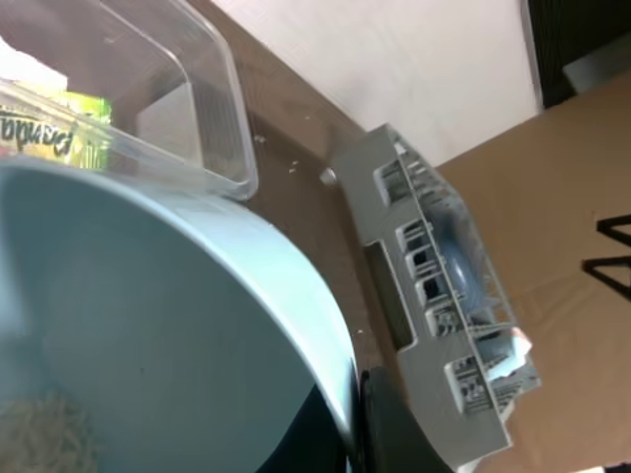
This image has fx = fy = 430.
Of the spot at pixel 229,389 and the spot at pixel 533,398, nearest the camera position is the spot at pixel 229,389.
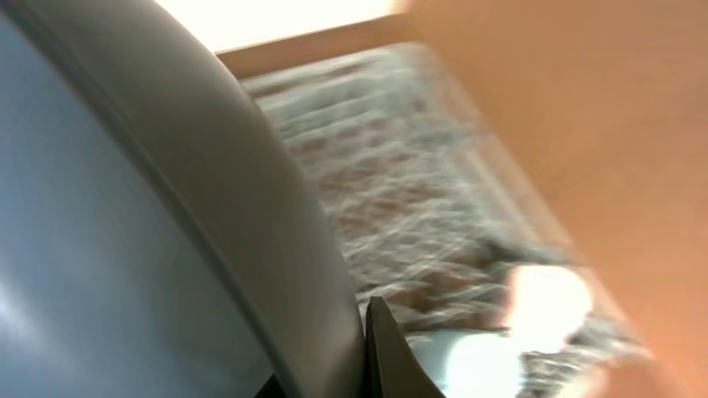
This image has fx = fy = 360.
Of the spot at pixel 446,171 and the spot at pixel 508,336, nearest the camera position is the spot at pixel 508,336.
